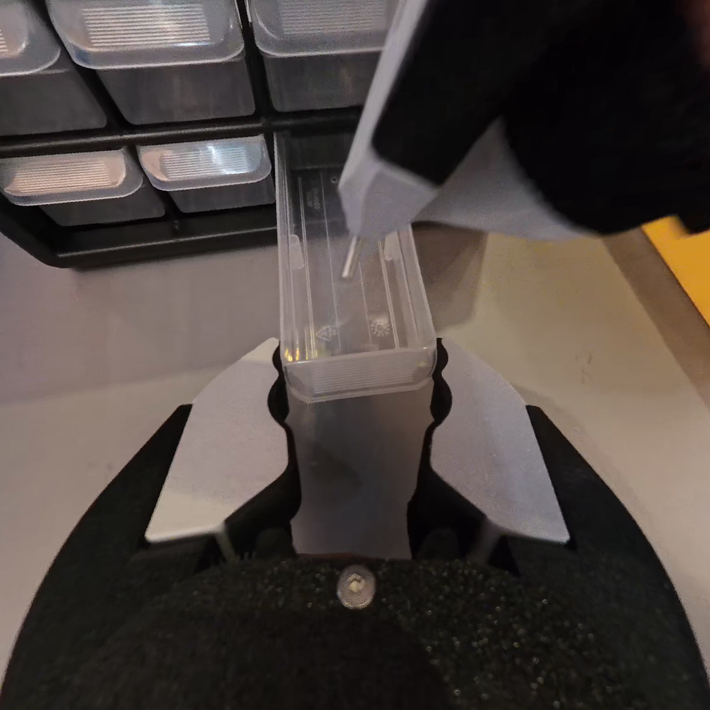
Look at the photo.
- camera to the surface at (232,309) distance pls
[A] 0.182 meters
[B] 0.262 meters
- [A]
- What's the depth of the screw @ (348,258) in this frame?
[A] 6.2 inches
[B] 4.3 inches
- [A]
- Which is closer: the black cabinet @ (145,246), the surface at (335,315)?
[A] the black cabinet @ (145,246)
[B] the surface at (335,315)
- [B]
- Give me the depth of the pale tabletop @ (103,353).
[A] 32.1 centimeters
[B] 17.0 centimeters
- [B]
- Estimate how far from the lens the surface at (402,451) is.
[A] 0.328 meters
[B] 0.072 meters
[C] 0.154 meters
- [C]
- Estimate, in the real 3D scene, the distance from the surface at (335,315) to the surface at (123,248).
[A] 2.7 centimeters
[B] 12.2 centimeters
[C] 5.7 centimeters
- [B]
